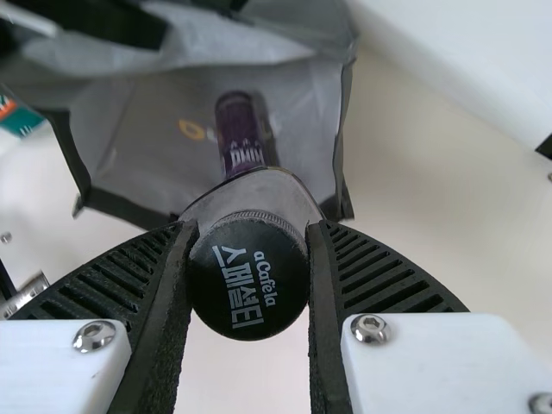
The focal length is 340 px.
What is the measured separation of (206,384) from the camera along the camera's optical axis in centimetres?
36.4

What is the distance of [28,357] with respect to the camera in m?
0.06

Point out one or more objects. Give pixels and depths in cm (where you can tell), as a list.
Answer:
- bag [306,109]
- tabletop [414,173]: 42.5 cm
- purple can [240,130]
- bottle [260,191]

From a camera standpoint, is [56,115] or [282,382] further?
[282,382]

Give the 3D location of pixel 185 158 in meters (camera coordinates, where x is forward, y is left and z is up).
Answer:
(0.406, 0.109, 0.058)

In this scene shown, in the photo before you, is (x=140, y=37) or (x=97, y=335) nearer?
(x=97, y=335)

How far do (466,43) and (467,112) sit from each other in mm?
97

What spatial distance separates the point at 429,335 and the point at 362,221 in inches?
14.02

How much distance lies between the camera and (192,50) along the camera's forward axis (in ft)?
0.86

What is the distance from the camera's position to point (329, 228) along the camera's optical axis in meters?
0.11

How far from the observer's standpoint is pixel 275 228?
10.0 centimetres

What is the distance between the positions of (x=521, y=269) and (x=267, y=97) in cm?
35.5

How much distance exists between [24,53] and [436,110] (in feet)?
1.48

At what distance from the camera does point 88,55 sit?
0.804ft

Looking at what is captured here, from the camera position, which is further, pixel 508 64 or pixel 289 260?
pixel 508 64

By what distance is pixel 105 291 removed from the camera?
8.2 cm

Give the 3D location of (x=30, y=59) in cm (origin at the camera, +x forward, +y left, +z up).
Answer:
(22.8, 16.8, 10.0)

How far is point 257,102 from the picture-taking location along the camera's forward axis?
437 millimetres
